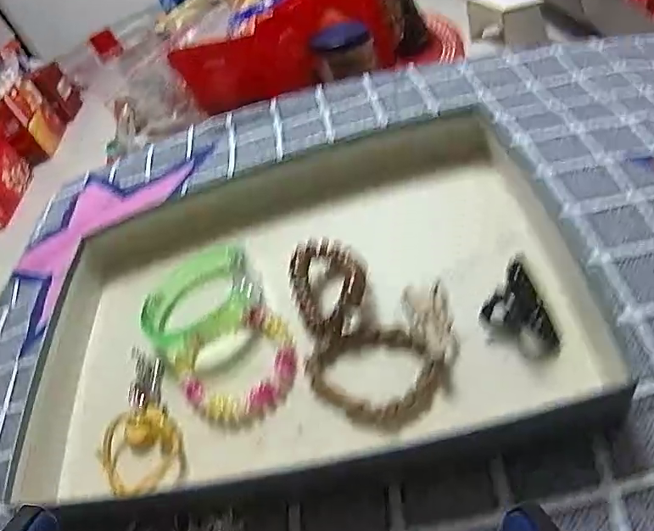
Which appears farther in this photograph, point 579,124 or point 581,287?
point 579,124

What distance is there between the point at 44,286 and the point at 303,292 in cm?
25.8

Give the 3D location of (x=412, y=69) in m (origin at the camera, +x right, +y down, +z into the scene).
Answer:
(0.079, -0.179, 0.445)

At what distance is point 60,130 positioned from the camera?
2511 mm

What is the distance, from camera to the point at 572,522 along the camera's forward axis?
164 millimetres

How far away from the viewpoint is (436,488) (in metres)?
0.190

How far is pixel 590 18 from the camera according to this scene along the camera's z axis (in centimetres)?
129.4

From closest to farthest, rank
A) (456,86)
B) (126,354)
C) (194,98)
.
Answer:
(126,354) → (456,86) → (194,98)

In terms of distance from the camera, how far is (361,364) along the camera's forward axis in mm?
239

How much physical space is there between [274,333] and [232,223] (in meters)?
0.112

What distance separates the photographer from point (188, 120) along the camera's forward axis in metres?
0.847

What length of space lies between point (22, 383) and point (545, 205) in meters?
0.348

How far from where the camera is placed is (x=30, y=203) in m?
2.037

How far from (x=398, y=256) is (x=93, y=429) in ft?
0.645

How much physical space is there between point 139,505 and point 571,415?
180 mm

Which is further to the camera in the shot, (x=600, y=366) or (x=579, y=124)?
(x=579, y=124)

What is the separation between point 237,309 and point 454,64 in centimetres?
30.9

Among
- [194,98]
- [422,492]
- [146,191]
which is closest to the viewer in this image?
[422,492]

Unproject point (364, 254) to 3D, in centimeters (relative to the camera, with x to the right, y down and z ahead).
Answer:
(2.1, -0.7, 29.3)

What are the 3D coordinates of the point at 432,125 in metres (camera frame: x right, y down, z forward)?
(0.067, -0.089, 0.318)

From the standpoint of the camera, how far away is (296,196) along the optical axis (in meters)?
0.340

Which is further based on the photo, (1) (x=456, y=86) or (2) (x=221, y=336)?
(1) (x=456, y=86)

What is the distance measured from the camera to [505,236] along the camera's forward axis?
0.893ft
